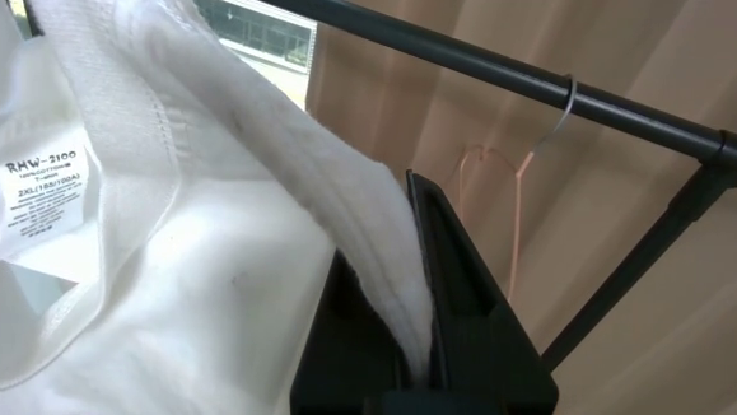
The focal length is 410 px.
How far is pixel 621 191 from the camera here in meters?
0.57

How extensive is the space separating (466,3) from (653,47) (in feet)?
0.74

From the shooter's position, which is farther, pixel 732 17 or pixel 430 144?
pixel 430 144

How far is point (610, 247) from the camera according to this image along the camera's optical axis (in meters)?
0.61

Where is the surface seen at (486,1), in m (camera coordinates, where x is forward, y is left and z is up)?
(0.517, -0.150, 0.260)

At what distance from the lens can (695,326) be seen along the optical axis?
2.060 ft

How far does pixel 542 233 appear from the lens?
0.64 metres

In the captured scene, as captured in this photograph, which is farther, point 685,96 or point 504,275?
point 504,275

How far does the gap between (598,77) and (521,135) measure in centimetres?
11.8

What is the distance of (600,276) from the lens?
648 millimetres

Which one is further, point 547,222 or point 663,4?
point 547,222

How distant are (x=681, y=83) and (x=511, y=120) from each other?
0.20 metres

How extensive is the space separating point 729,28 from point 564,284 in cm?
40.4

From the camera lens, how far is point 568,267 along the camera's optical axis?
0.66m

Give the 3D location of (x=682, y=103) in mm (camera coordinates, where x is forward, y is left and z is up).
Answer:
(495, -382, 126)

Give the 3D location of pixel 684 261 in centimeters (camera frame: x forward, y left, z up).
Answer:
(57.9, -44.8, -7.7)

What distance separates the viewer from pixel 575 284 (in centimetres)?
66.9

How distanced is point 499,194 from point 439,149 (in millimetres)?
116

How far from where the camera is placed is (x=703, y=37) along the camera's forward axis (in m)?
0.46

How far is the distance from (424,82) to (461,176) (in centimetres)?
15.6

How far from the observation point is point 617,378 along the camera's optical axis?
738mm
